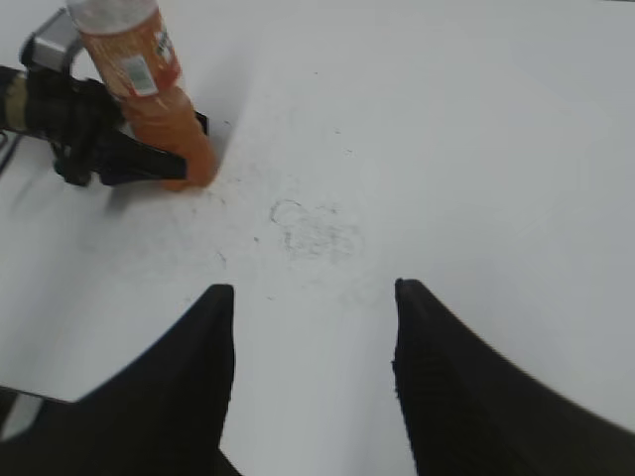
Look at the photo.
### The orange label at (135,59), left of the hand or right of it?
left

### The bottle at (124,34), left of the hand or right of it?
left

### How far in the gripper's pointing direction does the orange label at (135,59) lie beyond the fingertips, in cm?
26.7

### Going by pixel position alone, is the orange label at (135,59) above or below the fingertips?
above

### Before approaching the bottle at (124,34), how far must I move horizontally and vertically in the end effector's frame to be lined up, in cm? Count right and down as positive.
(-12.4, -5.0)

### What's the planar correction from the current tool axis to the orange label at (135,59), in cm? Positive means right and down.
(-12.2, -3.3)

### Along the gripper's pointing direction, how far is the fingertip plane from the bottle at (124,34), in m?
0.259

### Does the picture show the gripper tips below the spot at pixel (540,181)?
yes

